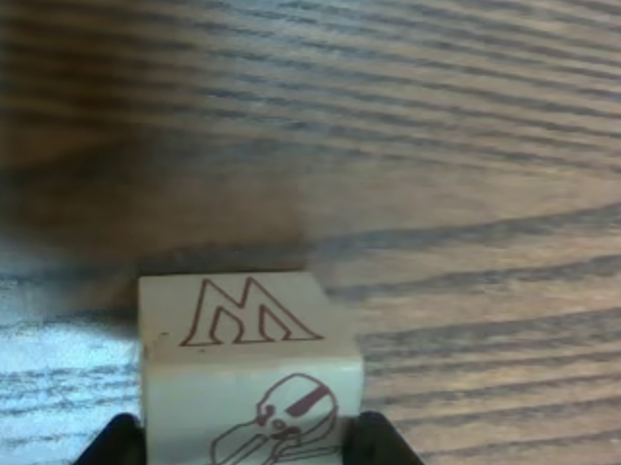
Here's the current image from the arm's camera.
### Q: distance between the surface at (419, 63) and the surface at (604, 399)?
My estimate is 8.9 cm.

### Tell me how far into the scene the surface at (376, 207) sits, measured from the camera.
The surface at (376, 207) sits about 11.4 cm away.

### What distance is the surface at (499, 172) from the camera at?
Depth: 11.8 cm.

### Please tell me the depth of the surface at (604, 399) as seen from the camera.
Approximately 14.6 cm.

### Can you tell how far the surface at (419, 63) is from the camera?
Around 10.6 cm.

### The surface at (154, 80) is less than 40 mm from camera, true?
No.

